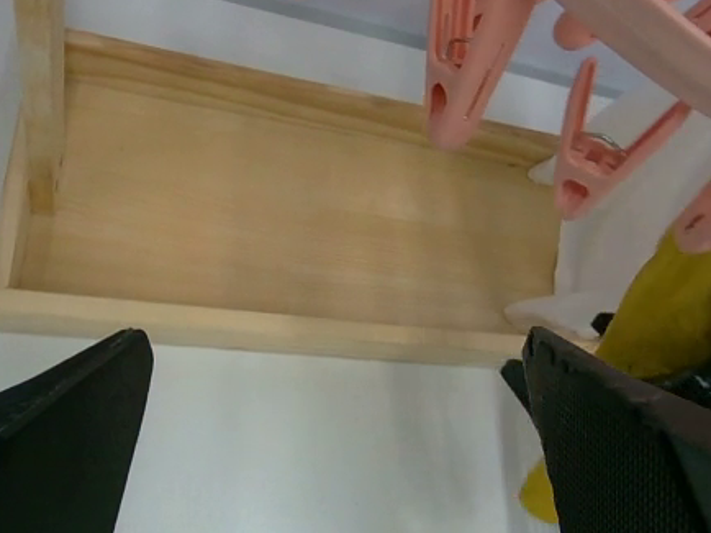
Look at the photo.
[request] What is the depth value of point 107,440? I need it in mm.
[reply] I'd estimate 122 mm.
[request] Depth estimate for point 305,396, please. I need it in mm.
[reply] It's about 509 mm away.
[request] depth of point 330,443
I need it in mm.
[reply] The camera is 502 mm from point 330,443.
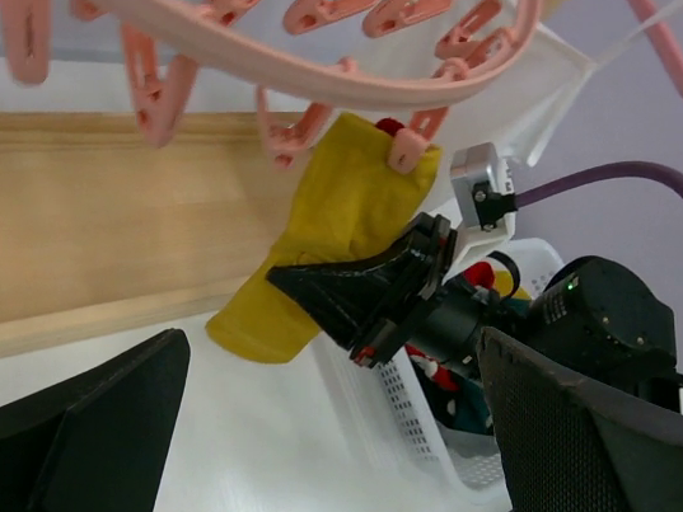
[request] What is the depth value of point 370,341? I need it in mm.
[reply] I'd estimate 334 mm.
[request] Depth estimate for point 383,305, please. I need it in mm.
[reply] It's about 325 mm away.
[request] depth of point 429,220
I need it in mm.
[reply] The camera is 329 mm from point 429,220.
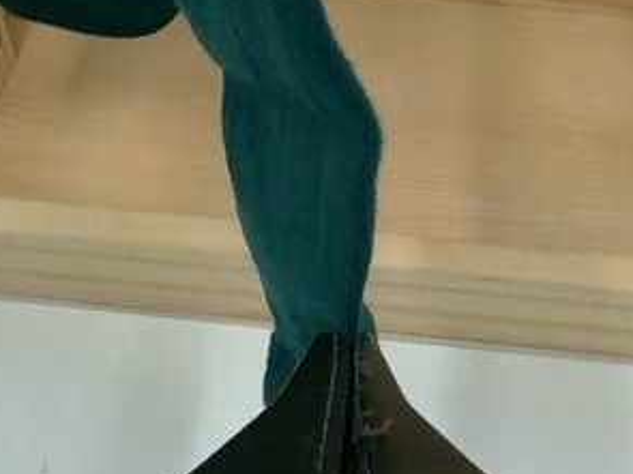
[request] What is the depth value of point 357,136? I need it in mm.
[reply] I'd estimate 129 mm.
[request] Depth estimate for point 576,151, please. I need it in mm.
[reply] It's about 408 mm away.
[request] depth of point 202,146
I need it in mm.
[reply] The camera is 405 mm from point 202,146.
